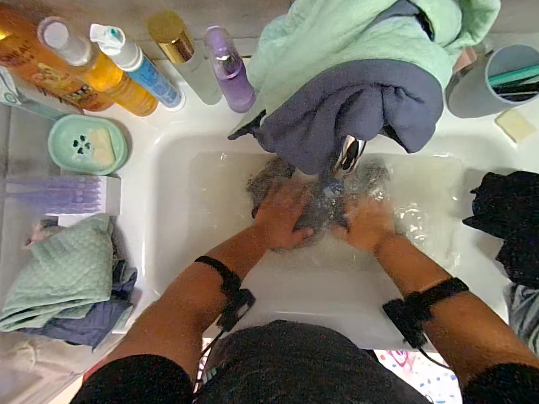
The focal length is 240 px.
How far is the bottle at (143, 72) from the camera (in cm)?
35.4
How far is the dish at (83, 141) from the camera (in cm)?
43.1
